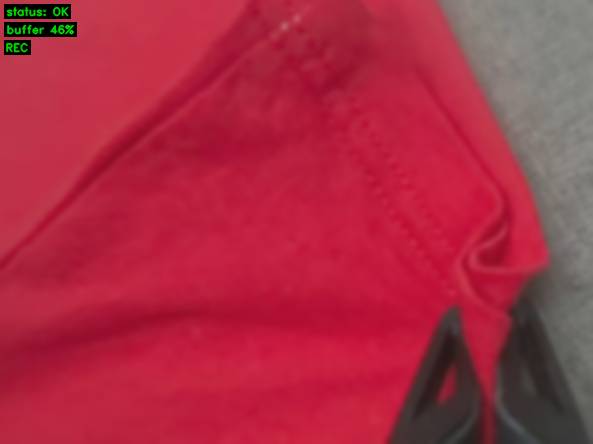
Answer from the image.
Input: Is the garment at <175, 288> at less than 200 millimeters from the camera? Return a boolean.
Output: True
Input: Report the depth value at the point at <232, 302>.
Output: ~126 millimeters.
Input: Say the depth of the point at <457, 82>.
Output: ~117 millimeters.
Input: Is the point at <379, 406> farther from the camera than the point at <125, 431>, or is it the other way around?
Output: The point at <125, 431>.
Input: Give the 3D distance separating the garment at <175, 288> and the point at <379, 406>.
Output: ~50 millimeters.
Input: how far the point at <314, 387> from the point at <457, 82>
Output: ~62 millimeters.
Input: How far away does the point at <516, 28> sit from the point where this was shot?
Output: ~118 millimeters.
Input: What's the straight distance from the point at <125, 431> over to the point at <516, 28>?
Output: ~108 millimeters.
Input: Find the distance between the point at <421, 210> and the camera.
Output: ~110 millimeters.
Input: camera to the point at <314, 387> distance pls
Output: ~111 millimeters.
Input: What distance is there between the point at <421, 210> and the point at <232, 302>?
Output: ~40 millimeters.
